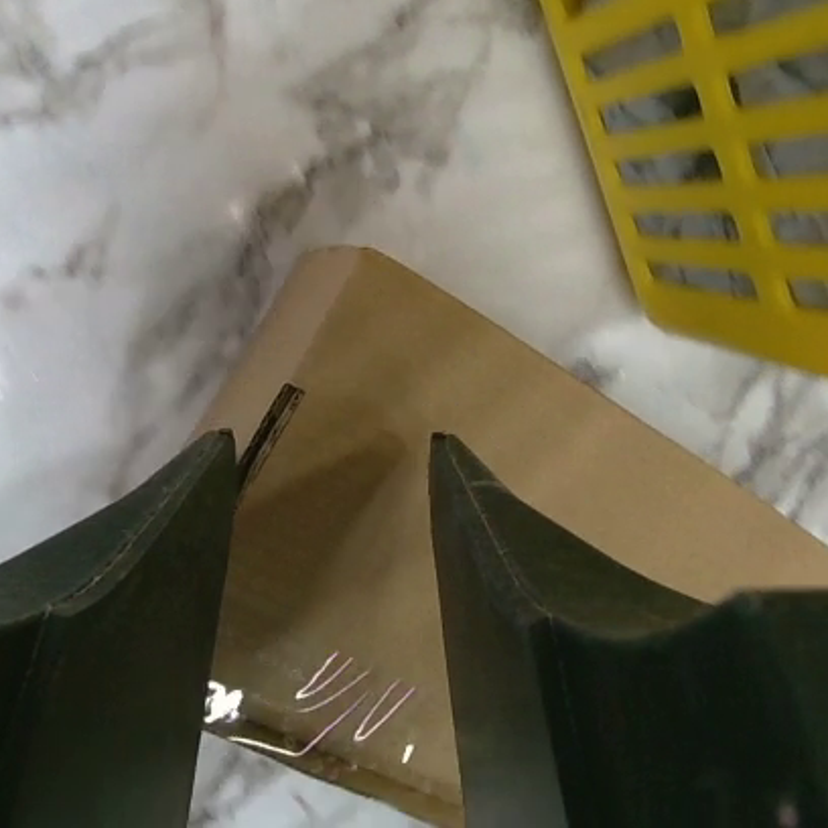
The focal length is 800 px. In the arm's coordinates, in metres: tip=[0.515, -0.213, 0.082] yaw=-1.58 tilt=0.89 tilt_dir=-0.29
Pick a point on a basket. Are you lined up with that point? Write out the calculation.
Basket: at (778, 25)
Going straight down, the gripper lands at: (320, 446)
Gap right in the picture ≈ 0.075 m
Gap up in the picture ≈ 0.078 m
Picture right, in the arm's axes = (cos(yaw), sin(yaw)) = (cos(-1.58), sin(-1.58)) = (-0.009, -1.000)
Picture up, in the arm's axes = (-sin(yaw), cos(yaw)) = (1.000, -0.009)
Move = gap right × picture right + gap up × picture up = 0.075 × (-0.009, -1.000) + 0.078 × (1.000, -0.009) = (0.077, -0.076) m
New position = tip + move = (0.515, -0.213) + (0.077, -0.076) = (0.592, -0.289) m
Distance to move = √(0.077² + (-0.076)²) = 0.108 m
Lined up (within 0.02 m)? 0.108 ≥ 0.02, so no
